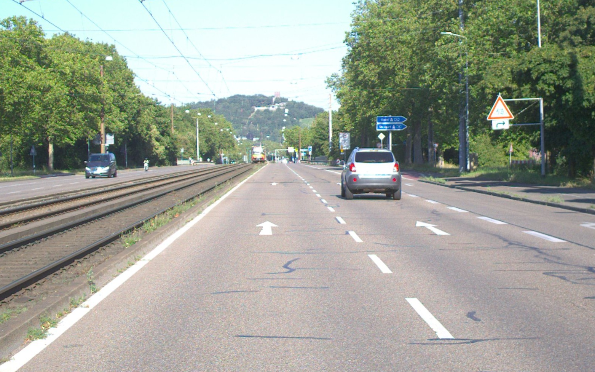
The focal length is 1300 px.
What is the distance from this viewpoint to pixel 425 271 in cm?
1698

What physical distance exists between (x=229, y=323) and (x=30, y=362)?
267 centimetres

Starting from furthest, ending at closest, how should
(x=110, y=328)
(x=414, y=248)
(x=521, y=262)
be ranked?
(x=414, y=248)
(x=521, y=262)
(x=110, y=328)

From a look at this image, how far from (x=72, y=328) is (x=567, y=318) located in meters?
4.53

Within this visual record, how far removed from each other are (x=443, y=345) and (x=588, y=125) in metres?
39.6

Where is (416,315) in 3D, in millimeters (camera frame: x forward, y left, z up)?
(12358, -1123, -1220)

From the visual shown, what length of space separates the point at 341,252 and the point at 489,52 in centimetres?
5474

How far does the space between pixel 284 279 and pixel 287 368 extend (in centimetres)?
645

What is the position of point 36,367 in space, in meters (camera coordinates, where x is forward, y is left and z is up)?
(9.30, 1.86, -1.28)

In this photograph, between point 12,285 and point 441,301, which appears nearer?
point 441,301

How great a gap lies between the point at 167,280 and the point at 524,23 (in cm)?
5854

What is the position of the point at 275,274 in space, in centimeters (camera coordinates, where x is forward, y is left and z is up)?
(1629, 28, -110)

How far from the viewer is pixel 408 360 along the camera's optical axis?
31.9 ft

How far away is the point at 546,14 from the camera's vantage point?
6959 cm

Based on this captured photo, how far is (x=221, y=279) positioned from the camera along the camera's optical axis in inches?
618

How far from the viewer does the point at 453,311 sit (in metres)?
12.8

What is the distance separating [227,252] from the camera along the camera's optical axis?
1977 cm

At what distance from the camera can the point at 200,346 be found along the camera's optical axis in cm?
1042

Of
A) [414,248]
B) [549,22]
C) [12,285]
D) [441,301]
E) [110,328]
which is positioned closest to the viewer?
[110,328]

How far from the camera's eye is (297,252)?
1984 centimetres

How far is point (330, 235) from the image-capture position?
80.5 feet

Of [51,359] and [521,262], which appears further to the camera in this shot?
[521,262]

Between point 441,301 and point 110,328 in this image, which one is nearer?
point 110,328
